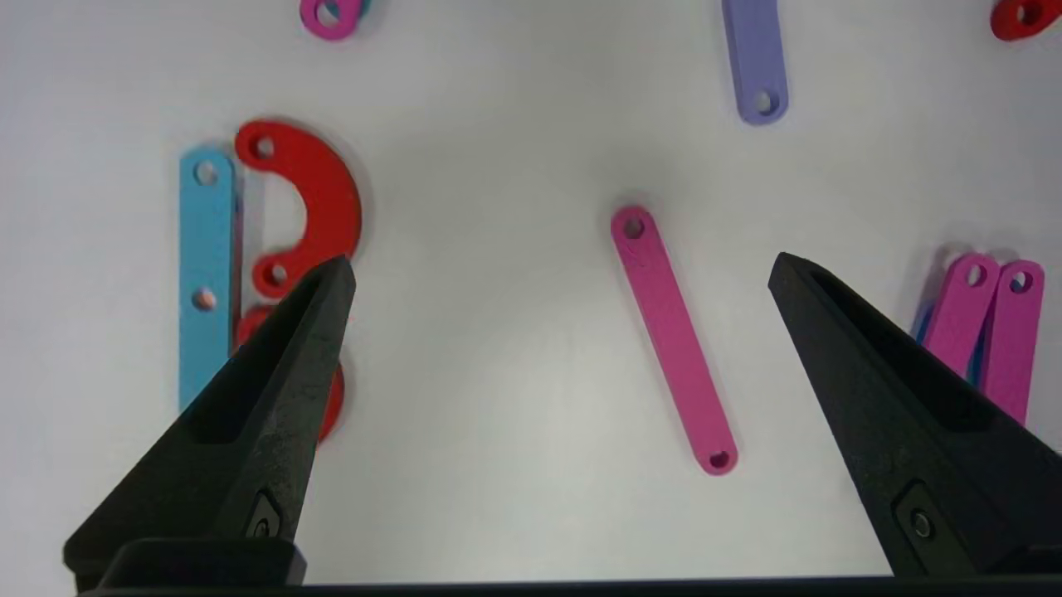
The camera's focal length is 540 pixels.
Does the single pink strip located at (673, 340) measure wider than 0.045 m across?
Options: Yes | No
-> No
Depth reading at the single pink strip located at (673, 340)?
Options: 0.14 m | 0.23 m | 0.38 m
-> 0.23 m
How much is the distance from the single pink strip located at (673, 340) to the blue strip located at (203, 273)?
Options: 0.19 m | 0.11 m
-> 0.19 m
